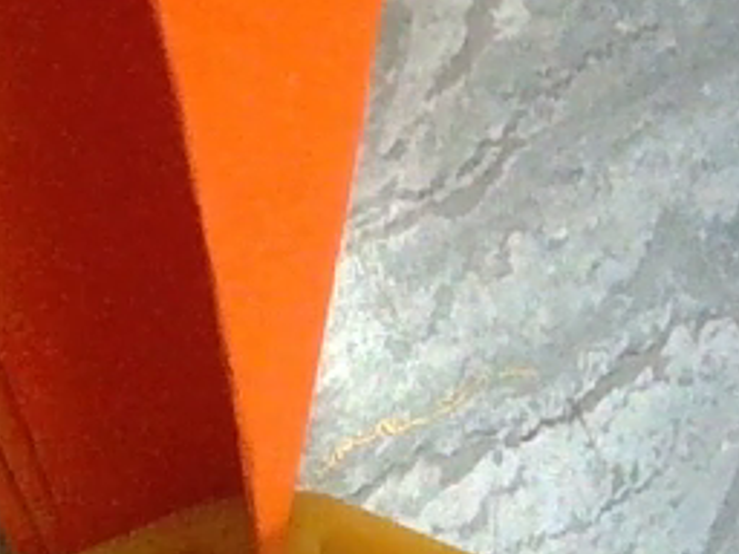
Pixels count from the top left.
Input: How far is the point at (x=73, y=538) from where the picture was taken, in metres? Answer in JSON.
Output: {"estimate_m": 0.083}
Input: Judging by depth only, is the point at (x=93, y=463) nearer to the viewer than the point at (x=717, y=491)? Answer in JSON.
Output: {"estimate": true}
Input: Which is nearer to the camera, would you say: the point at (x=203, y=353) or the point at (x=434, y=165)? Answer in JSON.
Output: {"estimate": "point at (x=203, y=353)"}
